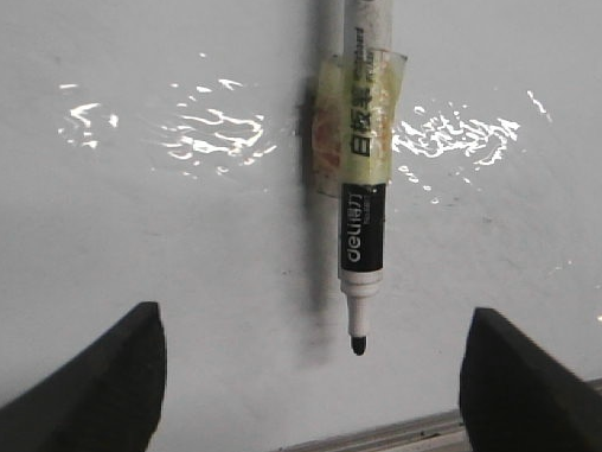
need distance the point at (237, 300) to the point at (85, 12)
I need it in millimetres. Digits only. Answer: 105
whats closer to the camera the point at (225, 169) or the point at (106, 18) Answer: point at (106, 18)
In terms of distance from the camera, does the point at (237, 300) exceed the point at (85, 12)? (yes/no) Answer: yes
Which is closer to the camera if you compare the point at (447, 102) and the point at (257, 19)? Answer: point at (257, 19)
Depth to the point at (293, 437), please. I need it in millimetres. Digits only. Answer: 233
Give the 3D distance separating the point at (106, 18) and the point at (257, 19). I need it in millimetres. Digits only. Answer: 46
